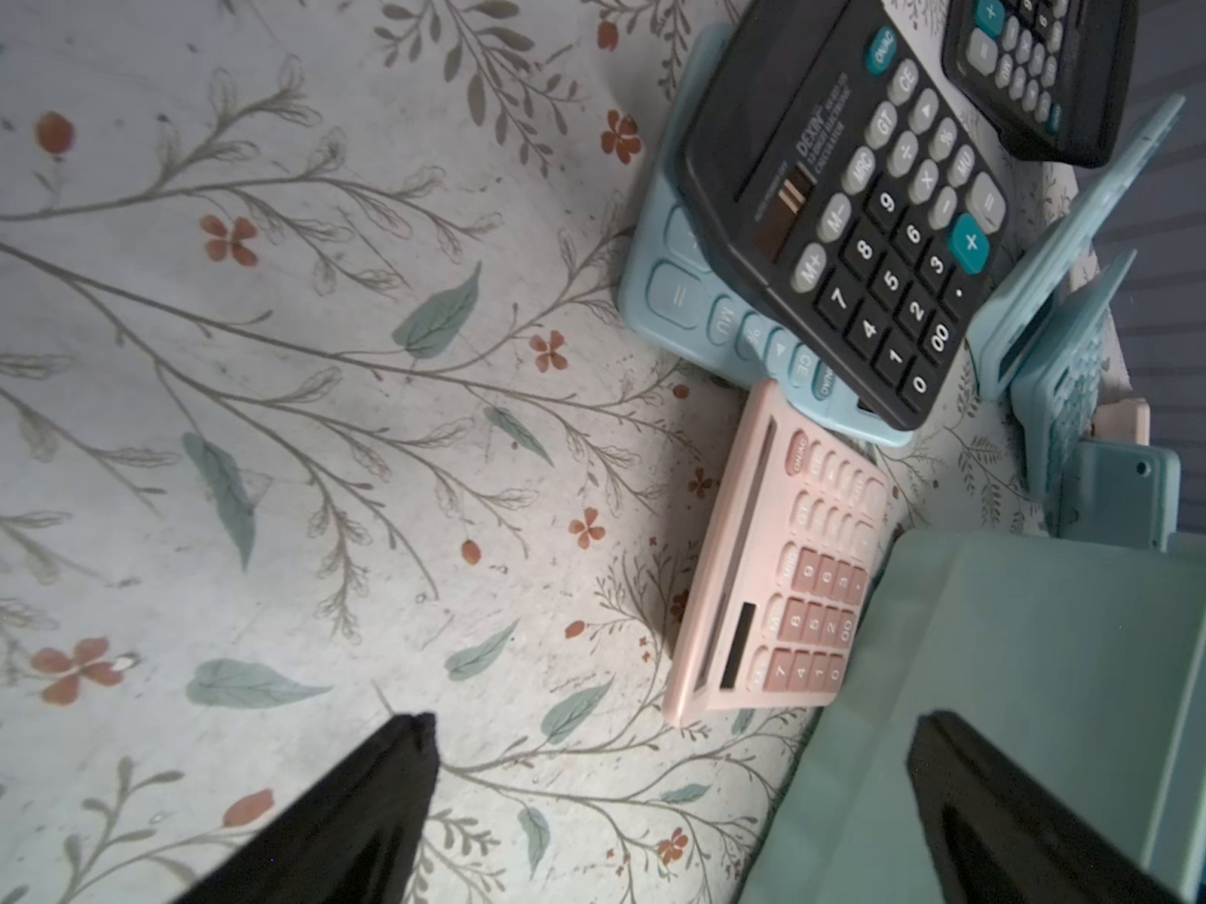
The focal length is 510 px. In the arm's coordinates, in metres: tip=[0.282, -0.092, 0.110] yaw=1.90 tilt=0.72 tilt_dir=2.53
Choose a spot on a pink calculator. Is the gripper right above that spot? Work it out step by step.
Pink calculator: at (788, 562)
Going straight down, the gripper lands at: (503, 592)
Gap right in the image ≈ 0.112 m
Gap up in the image ≈ -0.002 m
Image right, in the arm's axes = (cos(yaw), sin(yaw)) = (cos(1.90), sin(1.90)) = (-0.323, 0.946)
Image up, in the arm's axes = (-sin(yaw), cos(yaw)) = (-0.946, -0.323)
Move = gap right × image right + gap up × image up = 0.112 × (-0.323, 0.946) + (-0.002) × (-0.946, -0.323) = (-0.034, 0.107) m
New position = tip + move = (0.282, -0.092) + (-0.034, 0.107) = (0.248, 0.015) m
Distance to move = √((-0.034)² + 0.107²) = 0.112 m
Lined up (within 0.02 m)? 0.112 ≥ 0.02, so no
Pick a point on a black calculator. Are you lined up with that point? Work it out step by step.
Black calculator: at (846, 204)
Going straight down, the gripper lands at: (503, 592)
Gap right in the image ≈ 0.109 m
Gap up in the image ≈ 0.127 m
Image right, in the arm's axes = (cos(yaw), sin(yaw)) = (cos(1.90), sin(1.90)) = (-0.323, 0.946)
Image up, in the arm's axes = (-sin(yaw), cos(yaw)) = (-0.946, -0.323)
Move = gap right × image right + gap up × image up = 0.109 × (-0.323, 0.946) + 0.127 × (-0.946, -0.323) = (-0.155, 0.062) m
New position = tip + move = (0.282, -0.092) + (-0.155, 0.062) = (0.127, -0.030) m
Distance to move = √((-0.155)² + 0.062²) = 0.167 m
Lined up (within 0.02 m)? 0.167 ≥ 0.02, so no
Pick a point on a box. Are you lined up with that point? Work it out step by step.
Box: at (1041, 667)
Going straight down, the gripper lands at: (503, 592)
Gap right in the image ≈ 0.189 m
Gap up in the image ≈ -0.041 m
Image right, in the arm's axes = (cos(yaw), sin(yaw)) = (cos(1.90), sin(1.90)) = (-0.323, 0.946)
Image up, in the arm's axes = (-sin(yaw), cos(yaw)) = (-0.946, -0.323)
Move = gap right × image right + gap up × image up = 0.189 × (-0.323, 0.946) + (-0.041) × (-0.946, -0.323) = (-0.022, 0.192) m
New position = tip + move = (0.282, -0.092) + (-0.022, 0.192) = (0.260, 0.100) m
Distance to move = √((-0.022)² + 0.192²) = 0.193 m
Lined up (within 0.02 m)? 0.193 ≥ 0.02, so no
